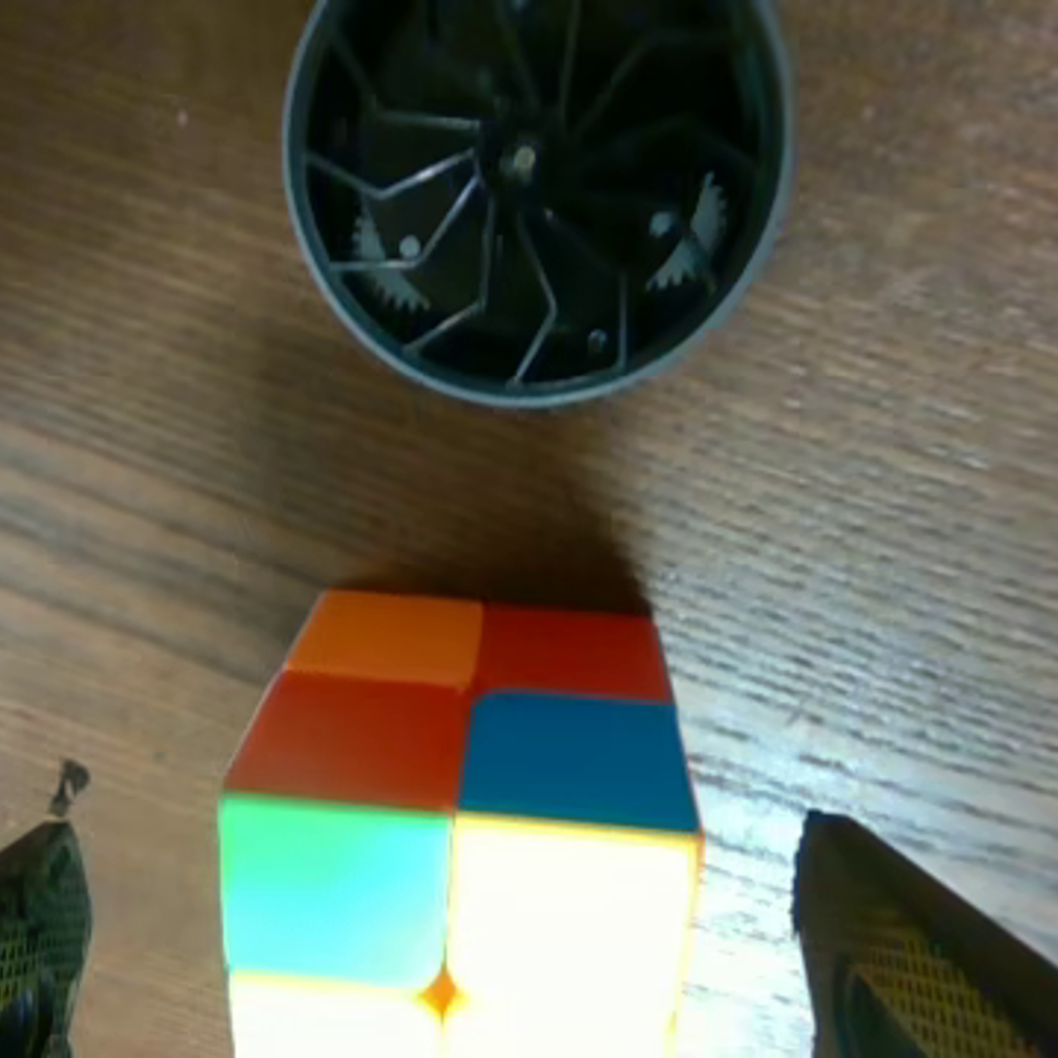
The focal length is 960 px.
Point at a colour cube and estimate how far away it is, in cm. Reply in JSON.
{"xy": [465, 836], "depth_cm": 9.9}
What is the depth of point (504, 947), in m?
0.103
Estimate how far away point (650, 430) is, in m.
0.129
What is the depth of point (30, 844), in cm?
8.4
